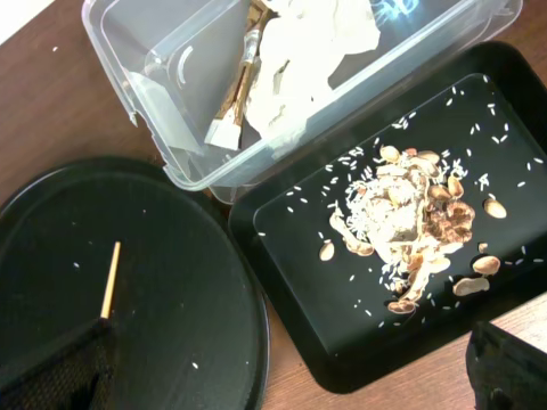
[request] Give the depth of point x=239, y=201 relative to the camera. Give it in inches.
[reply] Somewhere near 13.3 in.
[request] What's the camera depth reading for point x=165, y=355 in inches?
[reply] The camera is 14.9 in from point x=165, y=355.
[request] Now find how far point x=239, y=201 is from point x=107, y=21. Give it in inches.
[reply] Best guess: 7.5 in.
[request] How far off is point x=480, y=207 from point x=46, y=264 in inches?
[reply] It comes to 17.7 in.
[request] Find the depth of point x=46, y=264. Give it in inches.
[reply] I'd say 16.6 in.
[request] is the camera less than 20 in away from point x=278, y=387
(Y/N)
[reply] Y.
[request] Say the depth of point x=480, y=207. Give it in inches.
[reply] Its depth is about 12.1 in.
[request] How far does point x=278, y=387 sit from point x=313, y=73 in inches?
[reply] Looks like 11.6 in.
